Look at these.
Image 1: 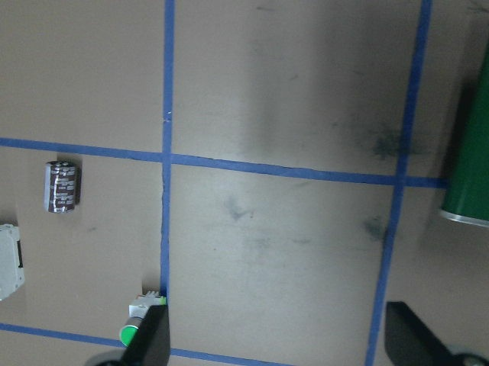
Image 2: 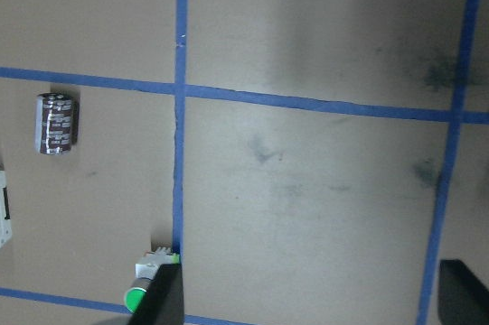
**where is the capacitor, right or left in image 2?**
left

